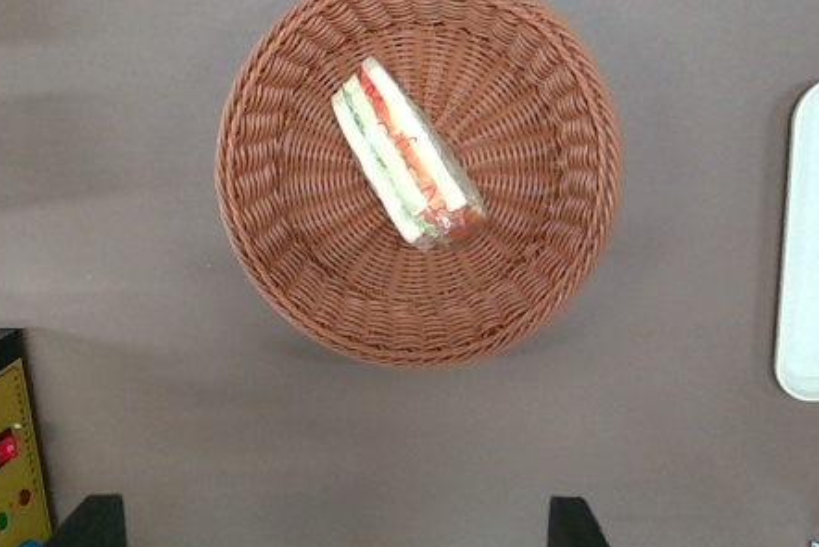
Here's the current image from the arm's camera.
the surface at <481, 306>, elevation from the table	1.0 inches
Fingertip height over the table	17.1 inches
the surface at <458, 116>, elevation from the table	0.9 inches
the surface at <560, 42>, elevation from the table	2.4 inches
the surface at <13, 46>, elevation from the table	0.0 inches
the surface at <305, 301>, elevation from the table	1.7 inches
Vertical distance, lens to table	22.7 inches
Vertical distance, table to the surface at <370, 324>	1.3 inches
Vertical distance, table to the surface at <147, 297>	0.0 inches
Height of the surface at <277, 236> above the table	1.0 inches
